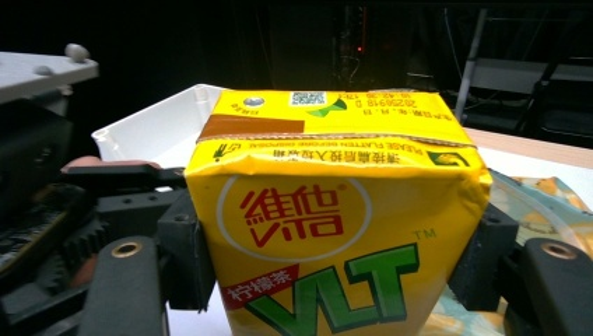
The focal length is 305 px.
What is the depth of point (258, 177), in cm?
6.2
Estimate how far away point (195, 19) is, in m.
1.540
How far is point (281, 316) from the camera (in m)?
0.089
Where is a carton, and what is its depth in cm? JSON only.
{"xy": [336, 210], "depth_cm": 6.7}
